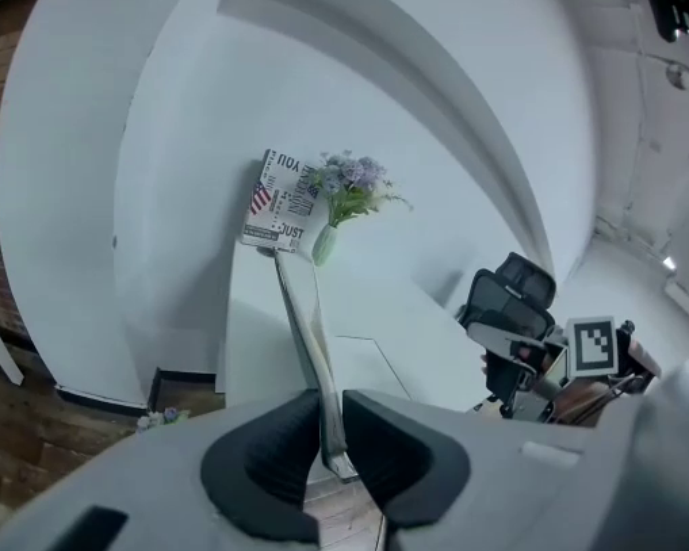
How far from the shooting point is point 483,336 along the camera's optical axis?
9.57 inches

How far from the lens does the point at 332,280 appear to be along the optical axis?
0.567 m

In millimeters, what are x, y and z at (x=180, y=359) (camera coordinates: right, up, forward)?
(-687, -344, 664)

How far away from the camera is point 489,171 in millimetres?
849

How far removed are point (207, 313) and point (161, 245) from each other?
283mm

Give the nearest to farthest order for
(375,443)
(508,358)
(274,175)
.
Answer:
(375,443)
(508,358)
(274,175)

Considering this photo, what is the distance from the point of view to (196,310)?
1.994ft

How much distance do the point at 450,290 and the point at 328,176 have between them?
1.064 metres

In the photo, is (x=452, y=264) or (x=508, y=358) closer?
(x=508, y=358)

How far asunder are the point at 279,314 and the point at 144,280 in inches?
21.43

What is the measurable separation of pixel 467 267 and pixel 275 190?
1.156 metres

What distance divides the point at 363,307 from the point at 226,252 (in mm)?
439

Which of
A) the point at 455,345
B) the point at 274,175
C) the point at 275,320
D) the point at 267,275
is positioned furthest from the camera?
the point at 455,345

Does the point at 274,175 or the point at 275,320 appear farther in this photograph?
the point at 274,175

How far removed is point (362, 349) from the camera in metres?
0.340

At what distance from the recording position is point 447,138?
2.216 feet

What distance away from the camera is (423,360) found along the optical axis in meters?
0.397

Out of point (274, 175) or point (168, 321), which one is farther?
point (168, 321)

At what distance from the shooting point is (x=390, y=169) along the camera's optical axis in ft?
2.153

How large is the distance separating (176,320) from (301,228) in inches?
21.94

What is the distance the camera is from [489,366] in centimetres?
23.8

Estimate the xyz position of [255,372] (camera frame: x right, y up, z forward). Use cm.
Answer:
(-10.0, -10.9, 20.1)

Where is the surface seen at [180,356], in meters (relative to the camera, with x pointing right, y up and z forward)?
(-0.678, -0.328, 0.658)
